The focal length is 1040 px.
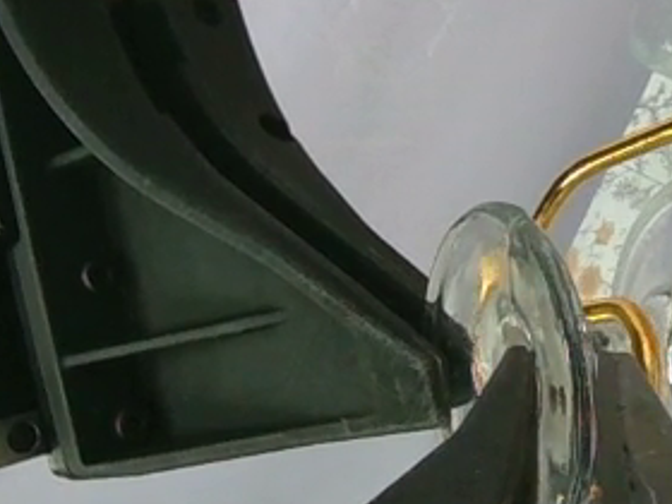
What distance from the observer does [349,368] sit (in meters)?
0.184

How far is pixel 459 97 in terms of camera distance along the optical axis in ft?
2.477

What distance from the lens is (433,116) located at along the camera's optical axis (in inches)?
29.81

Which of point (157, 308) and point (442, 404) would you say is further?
point (157, 308)

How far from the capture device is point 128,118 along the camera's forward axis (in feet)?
0.676

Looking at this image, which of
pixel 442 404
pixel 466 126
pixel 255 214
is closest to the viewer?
pixel 442 404

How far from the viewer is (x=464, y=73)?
0.750 metres

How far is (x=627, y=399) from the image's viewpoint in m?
0.115

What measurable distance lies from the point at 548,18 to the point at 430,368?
24.38 inches

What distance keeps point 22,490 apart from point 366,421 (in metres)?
0.670

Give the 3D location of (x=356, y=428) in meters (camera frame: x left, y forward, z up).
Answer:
(-0.004, 0.183, -0.030)

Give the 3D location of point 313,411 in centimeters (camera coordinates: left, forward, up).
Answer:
(0.3, 19.0, -2.8)

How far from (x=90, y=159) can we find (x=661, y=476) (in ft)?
0.499

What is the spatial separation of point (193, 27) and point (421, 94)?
529mm

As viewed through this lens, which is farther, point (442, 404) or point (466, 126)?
point (466, 126)

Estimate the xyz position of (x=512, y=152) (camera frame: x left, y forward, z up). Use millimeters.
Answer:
(-135, 782, 76)

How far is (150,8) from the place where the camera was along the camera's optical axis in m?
0.232

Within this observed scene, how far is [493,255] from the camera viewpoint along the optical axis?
0.551 feet

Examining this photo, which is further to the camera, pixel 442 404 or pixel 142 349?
pixel 142 349

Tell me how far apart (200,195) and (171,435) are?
0.159ft

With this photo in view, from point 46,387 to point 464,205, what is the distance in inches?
23.35

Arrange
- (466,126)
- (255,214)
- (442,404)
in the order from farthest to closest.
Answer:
1. (466,126)
2. (255,214)
3. (442,404)

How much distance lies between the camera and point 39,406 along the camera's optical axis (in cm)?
22.3
